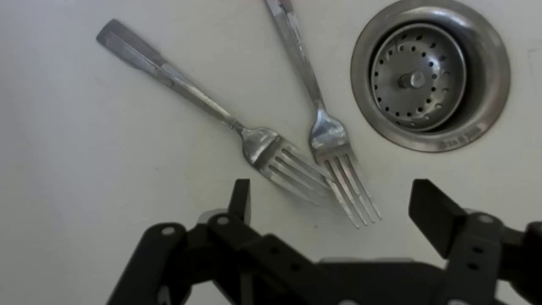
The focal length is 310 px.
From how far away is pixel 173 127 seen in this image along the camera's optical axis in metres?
0.210

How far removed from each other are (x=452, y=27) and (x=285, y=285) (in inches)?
9.21

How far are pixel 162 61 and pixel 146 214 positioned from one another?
10.3cm

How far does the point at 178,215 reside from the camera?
204 millimetres

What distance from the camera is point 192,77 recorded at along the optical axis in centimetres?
21.4

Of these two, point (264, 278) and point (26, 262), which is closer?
point (264, 278)

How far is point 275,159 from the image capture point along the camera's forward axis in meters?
0.207

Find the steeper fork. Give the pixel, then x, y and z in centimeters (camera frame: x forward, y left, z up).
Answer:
(328, 131), at (21.1, -3.8, 1.5)

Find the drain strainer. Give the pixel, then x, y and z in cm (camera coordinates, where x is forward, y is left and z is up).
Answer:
(417, 81), at (23.3, -10.8, 5.5)

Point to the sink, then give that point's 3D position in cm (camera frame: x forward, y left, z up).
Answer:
(126,170), at (20.6, 9.7, -1.0)

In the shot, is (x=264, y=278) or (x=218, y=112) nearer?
(x=264, y=278)

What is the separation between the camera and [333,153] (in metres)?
0.209

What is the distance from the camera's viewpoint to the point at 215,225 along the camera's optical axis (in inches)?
4.43

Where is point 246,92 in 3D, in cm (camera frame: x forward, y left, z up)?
(21.4, 1.9, 4.3)

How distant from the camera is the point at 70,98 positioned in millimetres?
208

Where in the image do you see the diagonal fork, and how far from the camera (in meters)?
(213, 109), 0.211 meters

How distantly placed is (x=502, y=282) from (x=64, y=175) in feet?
0.962

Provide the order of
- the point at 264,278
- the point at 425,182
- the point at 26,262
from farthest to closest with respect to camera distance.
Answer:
the point at 26,262 > the point at 425,182 > the point at 264,278

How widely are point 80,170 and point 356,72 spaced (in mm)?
199

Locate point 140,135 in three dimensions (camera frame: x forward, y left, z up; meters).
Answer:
(0.208, 0.089, 0.013)

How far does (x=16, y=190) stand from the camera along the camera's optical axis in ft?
0.658
